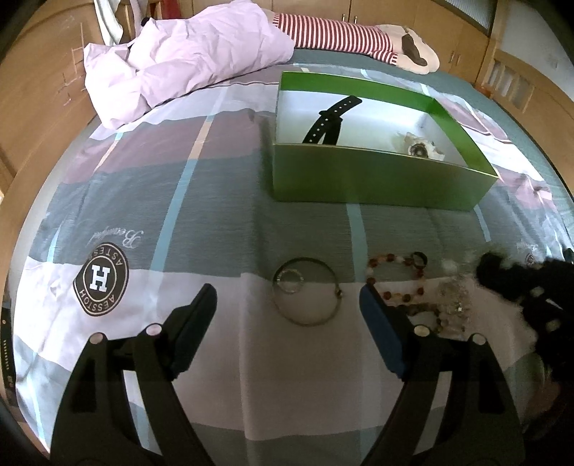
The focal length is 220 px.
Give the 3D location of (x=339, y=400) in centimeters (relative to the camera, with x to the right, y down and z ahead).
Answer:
(4.0, 13.0, 12.5)

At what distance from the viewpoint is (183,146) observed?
0.28 meters

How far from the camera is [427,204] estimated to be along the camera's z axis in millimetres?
222

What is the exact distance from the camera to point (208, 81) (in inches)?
14.98

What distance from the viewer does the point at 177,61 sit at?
321 millimetres

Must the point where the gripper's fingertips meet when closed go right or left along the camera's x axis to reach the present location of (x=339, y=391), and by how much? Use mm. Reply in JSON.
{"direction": "right", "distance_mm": 40}

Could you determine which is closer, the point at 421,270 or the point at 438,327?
the point at 438,327

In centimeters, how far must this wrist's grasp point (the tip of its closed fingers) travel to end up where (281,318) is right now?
4.8

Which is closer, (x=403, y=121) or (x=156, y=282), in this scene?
(x=156, y=282)

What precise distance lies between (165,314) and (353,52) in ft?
3.36

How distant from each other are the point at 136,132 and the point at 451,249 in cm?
51.5

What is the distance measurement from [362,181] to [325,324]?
0.13m

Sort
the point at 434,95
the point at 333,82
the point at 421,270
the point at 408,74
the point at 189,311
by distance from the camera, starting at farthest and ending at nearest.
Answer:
1. the point at 408,74
2. the point at 434,95
3. the point at 333,82
4. the point at 421,270
5. the point at 189,311

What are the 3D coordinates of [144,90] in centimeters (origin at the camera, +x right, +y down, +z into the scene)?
(-27.5, -26.5, 29.8)

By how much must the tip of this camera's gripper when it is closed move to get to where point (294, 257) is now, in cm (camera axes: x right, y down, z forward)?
(0.7, -0.9, 6.1)

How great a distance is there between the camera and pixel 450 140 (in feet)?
0.84

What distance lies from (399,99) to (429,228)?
234 millimetres

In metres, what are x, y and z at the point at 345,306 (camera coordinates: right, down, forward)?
(0.048, 0.064, 0.168)

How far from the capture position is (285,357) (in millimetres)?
145

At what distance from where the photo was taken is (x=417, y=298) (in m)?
0.17

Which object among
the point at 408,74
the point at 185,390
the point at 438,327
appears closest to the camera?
the point at 185,390

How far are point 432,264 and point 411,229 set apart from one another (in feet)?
0.15

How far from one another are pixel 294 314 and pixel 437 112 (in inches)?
15.07

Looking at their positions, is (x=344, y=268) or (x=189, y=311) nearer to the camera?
(x=189, y=311)

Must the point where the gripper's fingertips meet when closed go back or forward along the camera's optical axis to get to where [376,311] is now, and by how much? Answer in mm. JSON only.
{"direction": "back", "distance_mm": 40}

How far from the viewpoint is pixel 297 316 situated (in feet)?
0.54

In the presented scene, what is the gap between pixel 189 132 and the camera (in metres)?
0.30
